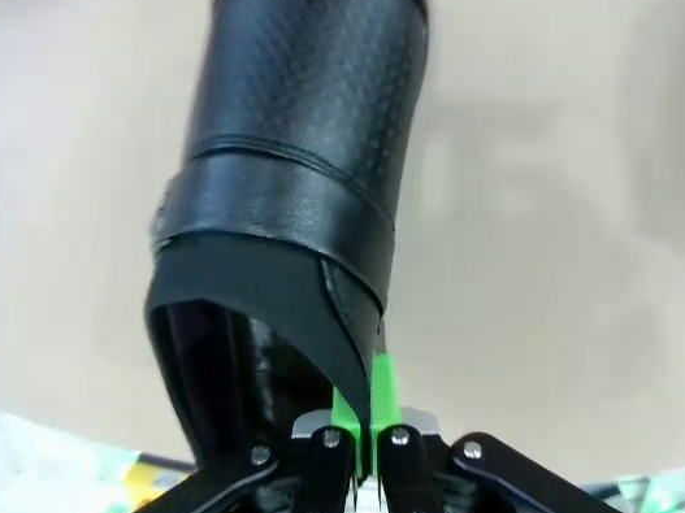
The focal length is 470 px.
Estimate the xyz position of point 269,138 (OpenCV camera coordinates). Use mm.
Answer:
(-18, -29, 113)

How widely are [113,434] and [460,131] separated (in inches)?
12.85

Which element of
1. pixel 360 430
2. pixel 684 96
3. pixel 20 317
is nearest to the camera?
pixel 360 430

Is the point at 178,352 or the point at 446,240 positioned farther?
the point at 446,240

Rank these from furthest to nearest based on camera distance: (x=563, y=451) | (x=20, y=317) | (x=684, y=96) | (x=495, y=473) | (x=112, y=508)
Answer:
(x=112, y=508) > (x=20, y=317) > (x=563, y=451) > (x=684, y=96) > (x=495, y=473)

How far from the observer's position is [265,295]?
0.105 metres

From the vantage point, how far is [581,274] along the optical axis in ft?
0.795

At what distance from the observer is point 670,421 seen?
0.833ft

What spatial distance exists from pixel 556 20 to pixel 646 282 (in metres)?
0.158

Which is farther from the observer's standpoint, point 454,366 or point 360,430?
point 454,366

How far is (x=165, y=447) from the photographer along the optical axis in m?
0.314

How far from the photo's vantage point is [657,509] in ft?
1.312

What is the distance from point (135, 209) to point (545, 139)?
0.242m

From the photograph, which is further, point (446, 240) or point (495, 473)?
point (446, 240)

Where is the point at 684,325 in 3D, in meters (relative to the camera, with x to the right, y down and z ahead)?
(0.213, 0.044, 0.238)

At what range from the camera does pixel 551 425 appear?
10.48 inches

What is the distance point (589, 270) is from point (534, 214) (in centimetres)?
4.7

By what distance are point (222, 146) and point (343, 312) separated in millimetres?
51

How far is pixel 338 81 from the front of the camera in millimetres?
118

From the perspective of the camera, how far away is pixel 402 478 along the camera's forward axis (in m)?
0.090

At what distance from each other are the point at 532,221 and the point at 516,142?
44 millimetres

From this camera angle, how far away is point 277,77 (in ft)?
0.380

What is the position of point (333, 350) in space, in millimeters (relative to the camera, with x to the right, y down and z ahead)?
(-2, 22, 110)
